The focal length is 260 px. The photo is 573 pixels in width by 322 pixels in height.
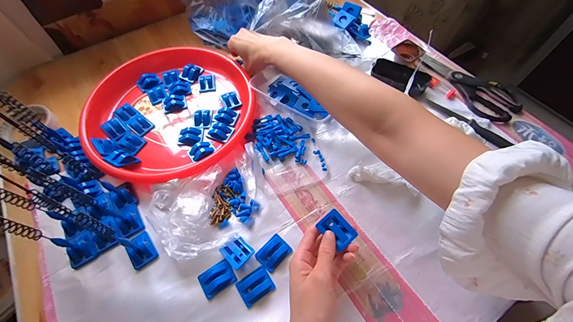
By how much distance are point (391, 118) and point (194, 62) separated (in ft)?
1.42

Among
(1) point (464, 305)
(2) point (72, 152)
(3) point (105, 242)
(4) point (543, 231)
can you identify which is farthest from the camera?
(2) point (72, 152)

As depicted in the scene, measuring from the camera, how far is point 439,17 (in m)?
1.26

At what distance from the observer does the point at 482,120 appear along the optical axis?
0.48m

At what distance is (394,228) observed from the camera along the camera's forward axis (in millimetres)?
390

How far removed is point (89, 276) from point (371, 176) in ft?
1.41

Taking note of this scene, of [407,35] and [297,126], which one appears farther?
[407,35]

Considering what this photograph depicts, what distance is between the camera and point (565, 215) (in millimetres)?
198

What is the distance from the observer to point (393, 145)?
0.30m

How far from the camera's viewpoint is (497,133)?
1.521ft

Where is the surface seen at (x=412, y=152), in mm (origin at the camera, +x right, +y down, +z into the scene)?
(137, -9, 283)

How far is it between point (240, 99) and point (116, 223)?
11.40 inches

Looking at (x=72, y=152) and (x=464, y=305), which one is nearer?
(x=464, y=305)

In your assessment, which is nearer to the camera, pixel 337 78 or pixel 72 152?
pixel 337 78

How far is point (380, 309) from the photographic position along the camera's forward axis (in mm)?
333

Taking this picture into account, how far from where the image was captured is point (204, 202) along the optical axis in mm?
382

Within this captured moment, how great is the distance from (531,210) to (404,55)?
0.45 metres

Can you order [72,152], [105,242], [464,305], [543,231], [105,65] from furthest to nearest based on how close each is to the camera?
[105,65] > [72,152] > [105,242] > [464,305] > [543,231]

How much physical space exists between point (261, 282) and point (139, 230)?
19.6 centimetres

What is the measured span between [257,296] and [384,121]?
0.27m

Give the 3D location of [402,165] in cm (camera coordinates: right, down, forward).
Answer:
(13.4, 0.5, 30.1)

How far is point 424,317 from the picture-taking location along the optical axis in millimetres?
328

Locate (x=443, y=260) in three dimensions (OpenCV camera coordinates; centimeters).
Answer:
(15.5, 9.9, 25.8)
